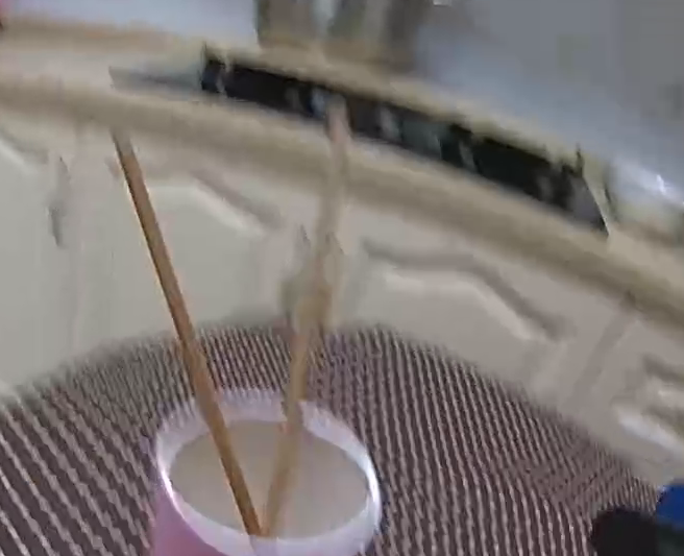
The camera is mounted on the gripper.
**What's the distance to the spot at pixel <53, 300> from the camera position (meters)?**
1.046 metres

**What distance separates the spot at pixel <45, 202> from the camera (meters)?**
0.977 metres

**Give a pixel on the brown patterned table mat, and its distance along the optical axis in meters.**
<502, 444>, 0.459 metres

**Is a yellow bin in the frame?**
no

